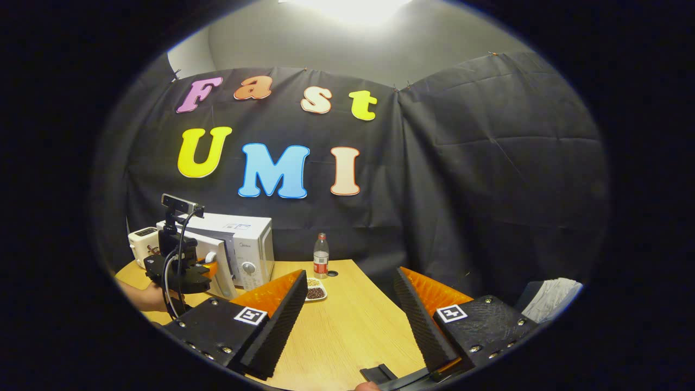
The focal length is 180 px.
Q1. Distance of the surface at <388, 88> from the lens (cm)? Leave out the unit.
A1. 105.4

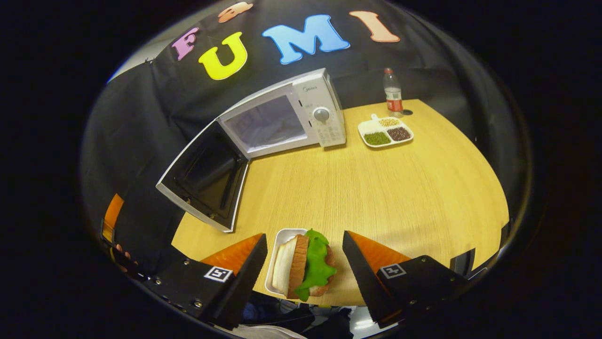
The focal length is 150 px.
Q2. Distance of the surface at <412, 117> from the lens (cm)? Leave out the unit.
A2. 43.6

